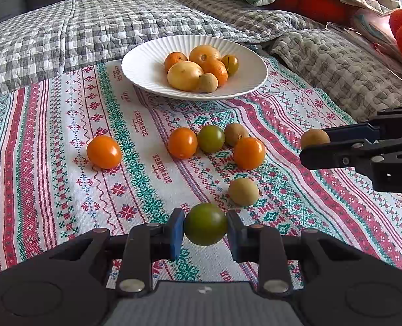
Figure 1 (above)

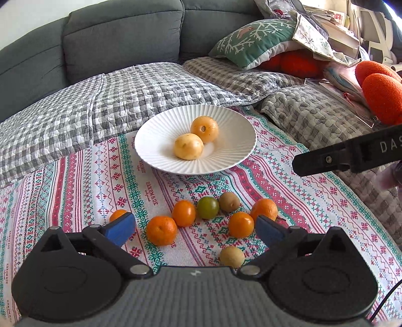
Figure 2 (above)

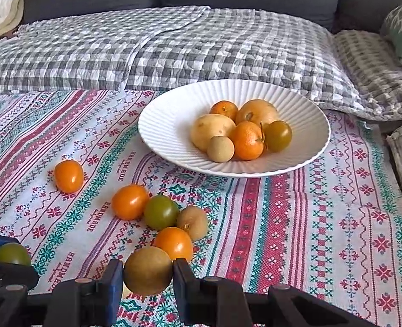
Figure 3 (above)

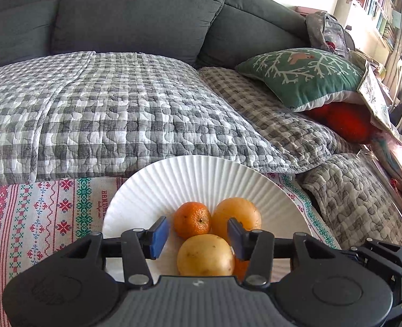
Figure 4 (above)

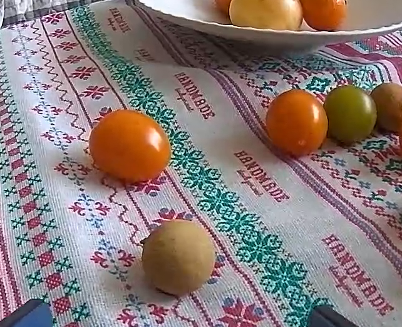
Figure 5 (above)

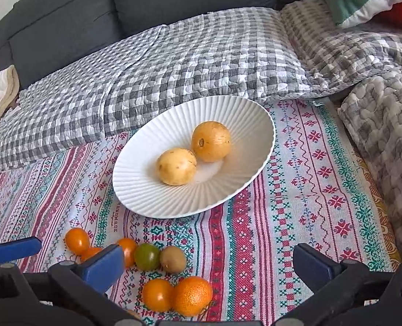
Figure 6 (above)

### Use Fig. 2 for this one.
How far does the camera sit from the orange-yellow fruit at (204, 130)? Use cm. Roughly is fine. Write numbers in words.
thirty-three centimetres

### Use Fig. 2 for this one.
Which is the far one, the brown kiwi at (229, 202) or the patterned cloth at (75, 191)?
the patterned cloth

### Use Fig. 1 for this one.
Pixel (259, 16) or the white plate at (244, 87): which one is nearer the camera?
the white plate at (244, 87)

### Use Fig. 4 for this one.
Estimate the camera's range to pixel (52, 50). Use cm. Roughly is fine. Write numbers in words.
forty-seven centimetres

